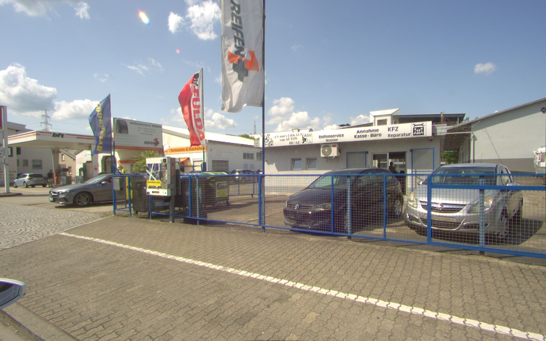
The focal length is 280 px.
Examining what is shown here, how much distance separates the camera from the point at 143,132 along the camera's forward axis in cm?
1035

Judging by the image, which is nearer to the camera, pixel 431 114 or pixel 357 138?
pixel 357 138

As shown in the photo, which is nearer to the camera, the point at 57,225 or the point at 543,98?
the point at 57,225

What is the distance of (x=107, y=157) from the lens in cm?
4152

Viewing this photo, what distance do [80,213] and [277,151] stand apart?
10364 mm

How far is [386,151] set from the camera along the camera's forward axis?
13.7 metres

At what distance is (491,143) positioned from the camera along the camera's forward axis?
2695 centimetres

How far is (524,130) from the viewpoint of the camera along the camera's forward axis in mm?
25688

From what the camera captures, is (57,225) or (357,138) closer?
(57,225)

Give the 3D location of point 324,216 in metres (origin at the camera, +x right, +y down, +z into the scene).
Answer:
(1.01, 0.77, 5.50)

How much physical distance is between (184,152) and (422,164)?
83.8ft

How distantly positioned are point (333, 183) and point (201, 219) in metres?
3.70

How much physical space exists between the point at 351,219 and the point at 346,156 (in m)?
9.93

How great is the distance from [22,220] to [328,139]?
12509 millimetres

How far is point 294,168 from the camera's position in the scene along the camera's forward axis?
16463 millimetres

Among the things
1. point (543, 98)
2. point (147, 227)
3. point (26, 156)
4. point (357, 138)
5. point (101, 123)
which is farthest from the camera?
point (26, 156)

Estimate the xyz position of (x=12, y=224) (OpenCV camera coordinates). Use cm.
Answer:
(-752, 137, 803)

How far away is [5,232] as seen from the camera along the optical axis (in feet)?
23.1

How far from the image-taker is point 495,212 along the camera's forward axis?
4.81 meters

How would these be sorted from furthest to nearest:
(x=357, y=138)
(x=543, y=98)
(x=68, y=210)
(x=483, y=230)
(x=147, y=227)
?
(x=543, y=98), (x=357, y=138), (x=68, y=210), (x=147, y=227), (x=483, y=230)

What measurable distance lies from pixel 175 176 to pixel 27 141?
26.9 m

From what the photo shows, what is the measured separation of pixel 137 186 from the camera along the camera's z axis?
8.84 meters

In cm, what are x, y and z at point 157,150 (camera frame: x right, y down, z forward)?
(-450, -95, 1087)
